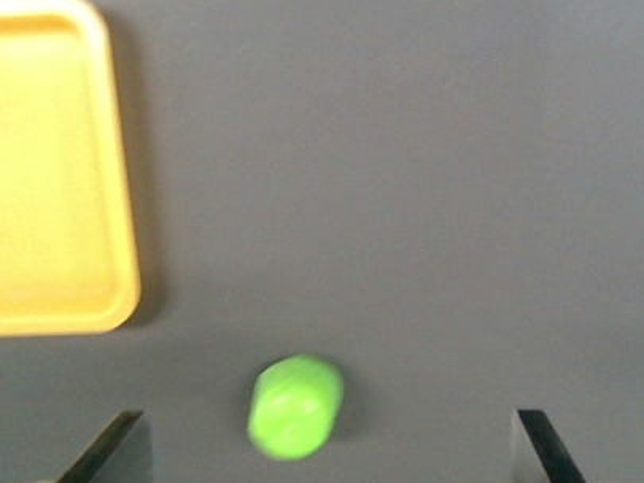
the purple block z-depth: No purple block in this image.
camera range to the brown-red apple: Brown-red apple not visible.
lens-to-point at [29, 86] distance: 50 cm.
camera depth of the tray: 51 cm.
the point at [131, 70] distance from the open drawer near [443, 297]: Not visible.
